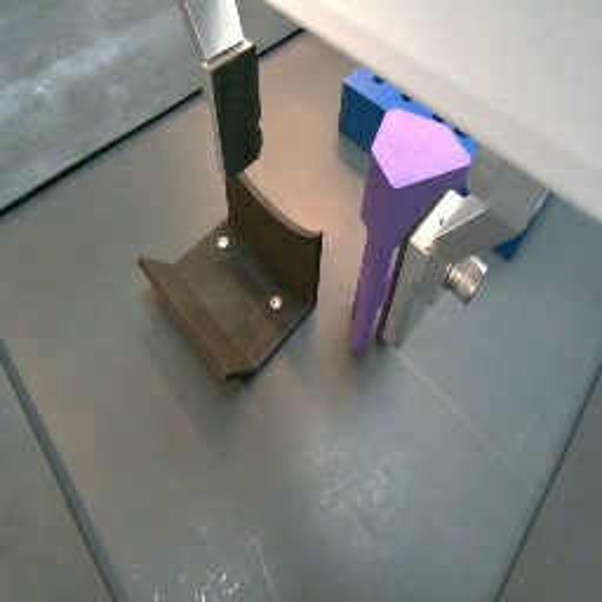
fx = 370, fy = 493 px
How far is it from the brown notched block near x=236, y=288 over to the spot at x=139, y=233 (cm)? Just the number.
12.0
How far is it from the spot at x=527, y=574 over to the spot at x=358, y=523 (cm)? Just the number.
11.1
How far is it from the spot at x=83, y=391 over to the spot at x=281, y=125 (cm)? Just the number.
31.7
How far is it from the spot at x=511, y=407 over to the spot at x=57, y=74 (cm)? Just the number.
52.5
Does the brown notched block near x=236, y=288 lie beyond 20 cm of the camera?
Yes.
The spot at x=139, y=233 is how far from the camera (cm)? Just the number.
37.9
